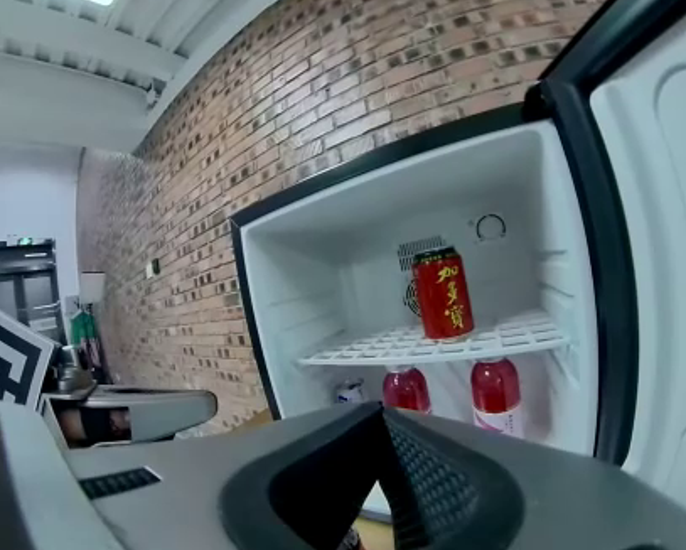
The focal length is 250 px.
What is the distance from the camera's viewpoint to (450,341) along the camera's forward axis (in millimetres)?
278

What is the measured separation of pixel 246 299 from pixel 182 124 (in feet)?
4.722

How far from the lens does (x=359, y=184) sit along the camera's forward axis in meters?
0.249

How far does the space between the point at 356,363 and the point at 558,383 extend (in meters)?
0.257

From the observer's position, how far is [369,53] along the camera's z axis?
2.066 feet

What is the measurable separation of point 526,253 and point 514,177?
13.2 cm

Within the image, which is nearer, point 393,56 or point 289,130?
point 393,56

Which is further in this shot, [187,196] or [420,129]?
[187,196]

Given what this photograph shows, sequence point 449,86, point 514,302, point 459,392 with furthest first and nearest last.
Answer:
point 449,86 → point 459,392 → point 514,302

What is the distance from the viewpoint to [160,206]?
1.406 m

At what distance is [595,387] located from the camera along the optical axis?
5.45 inches

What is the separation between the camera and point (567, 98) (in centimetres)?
10.0

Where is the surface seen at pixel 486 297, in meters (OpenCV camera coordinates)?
(0.226, 0.037, 0.361)

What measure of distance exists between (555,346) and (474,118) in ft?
0.746

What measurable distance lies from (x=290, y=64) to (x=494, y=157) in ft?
3.100

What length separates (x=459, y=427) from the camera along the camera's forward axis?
0.076 m

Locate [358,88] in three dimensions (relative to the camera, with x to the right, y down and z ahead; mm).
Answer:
(26, -553, 662)

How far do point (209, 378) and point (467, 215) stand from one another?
1.419 m

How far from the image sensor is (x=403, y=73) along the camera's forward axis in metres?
0.586

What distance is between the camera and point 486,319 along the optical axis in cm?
33.9

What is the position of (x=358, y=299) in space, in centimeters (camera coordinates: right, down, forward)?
(2.9, 4.7, 49.3)

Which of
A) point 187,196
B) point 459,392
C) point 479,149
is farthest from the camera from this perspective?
point 187,196

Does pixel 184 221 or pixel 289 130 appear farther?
pixel 184 221
